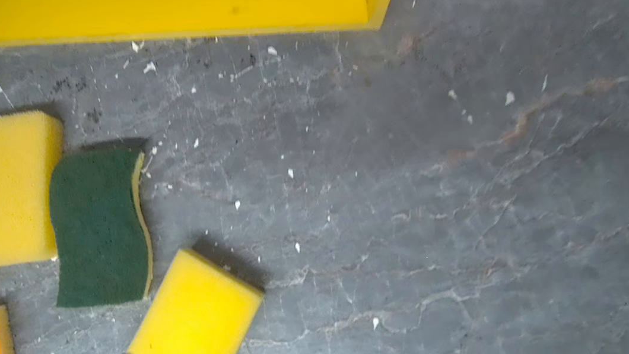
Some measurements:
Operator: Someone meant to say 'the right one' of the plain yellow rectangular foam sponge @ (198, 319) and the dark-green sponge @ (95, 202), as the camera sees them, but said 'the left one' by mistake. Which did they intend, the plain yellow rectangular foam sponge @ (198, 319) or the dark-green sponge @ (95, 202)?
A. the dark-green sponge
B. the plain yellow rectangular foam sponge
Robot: B. the plain yellow rectangular foam sponge
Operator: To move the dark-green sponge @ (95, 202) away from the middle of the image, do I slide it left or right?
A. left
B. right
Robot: A. left
